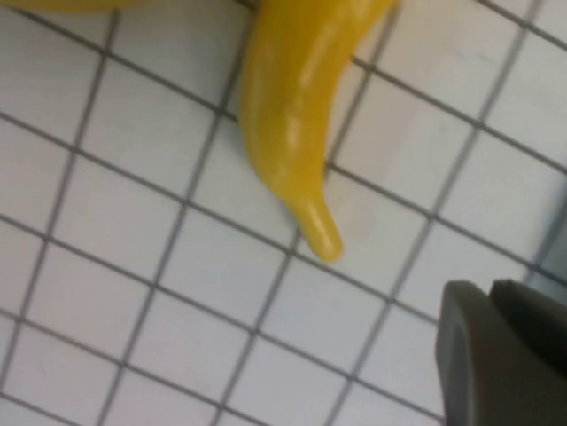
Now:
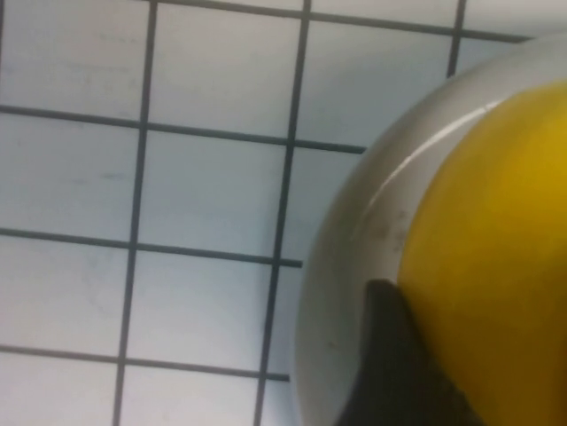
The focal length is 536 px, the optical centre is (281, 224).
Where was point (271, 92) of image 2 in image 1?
out of view
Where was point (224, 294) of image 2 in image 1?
[530, 194]
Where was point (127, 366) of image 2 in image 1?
[432, 224]
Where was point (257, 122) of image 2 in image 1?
out of view
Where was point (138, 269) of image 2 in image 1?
[475, 152]
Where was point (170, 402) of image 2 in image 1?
[452, 261]
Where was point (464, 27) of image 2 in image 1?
out of view
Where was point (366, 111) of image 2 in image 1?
out of view
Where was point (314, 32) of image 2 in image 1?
out of view
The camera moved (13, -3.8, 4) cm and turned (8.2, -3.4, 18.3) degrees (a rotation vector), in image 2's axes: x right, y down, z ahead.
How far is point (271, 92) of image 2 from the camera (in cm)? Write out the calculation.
Match in image 1: out of view, so can't triangulate
Depth by eye ≈ 17.2 cm
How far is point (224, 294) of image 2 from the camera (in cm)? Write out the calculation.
Match in image 1: (530, 194)
Lens distortion: small
Without the rotation = (530, 194) rotated by (-8.2, 3.4, -18.3) degrees = (557, 186)
Parallax in x = 557 - 224 = 333 px
Pixels from centre = 557 - 281 = 276 px
Depth = (focal length × move right - pixels from centre × move ahead) / parallax = (536 × 13 - 276 × 4) / 333 = (6968 - 1104) / 333 = 5864 / 333 = 17.6 cm
